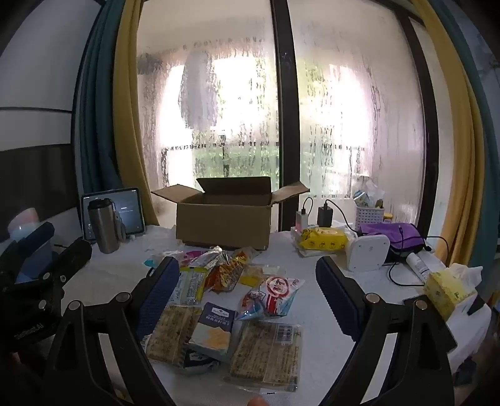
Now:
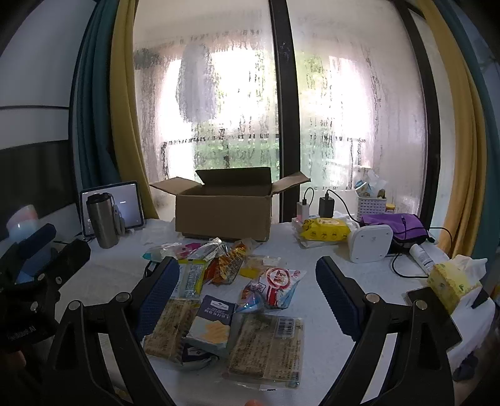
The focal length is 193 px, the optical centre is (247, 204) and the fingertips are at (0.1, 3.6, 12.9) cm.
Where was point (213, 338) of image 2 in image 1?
[215, 344]
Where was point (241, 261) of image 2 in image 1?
[241, 270]
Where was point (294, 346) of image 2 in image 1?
[293, 352]
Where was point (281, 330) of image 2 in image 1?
[280, 337]
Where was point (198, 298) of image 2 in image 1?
[199, 305]
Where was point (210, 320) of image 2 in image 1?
[212, 327]
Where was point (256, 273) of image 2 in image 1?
[256, 281]
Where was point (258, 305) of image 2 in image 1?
[258, 312]
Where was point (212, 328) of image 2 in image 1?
[213, 334]
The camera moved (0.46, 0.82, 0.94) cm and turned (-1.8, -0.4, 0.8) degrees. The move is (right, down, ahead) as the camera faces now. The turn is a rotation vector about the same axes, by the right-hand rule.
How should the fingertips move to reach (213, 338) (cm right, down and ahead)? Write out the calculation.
In image 1: (215, 344)
Lens distortion: too large to triangulate
Depth by eye: about 20.1 cm
Right of the camera: about -4.4 cm
Down from the camera: about 17.3 cm
From the fingertips = (right, down, depth) - fingertips = (-4.4, 17.3, 20.1) - (0.1, 3.6, 12.9) = (-4.5, 13.7, 7.2) cm
Between the fingers? no
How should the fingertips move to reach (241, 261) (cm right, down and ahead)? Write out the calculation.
In image 1: (241, 270)
Lens distortion: small
Without the rotation = (241, 270) rotated by (1.8, 0.4, -0.8) degrees = (243, 263)
Parallax in x = 243 - 241 = 2 px, too small to triangulate
Depth by eye: about 35.4 cm
Right of the camera: about -1.2 cm
Down from the camera: about 10.9 cm
From the fingertips = (right, down, depth) - fingertips = (-1.2, 10.9, 35.4) - (0.1, 3.6, 12.9) = (-1.3, 7.3, 22.5) cm
Between the fingers? no
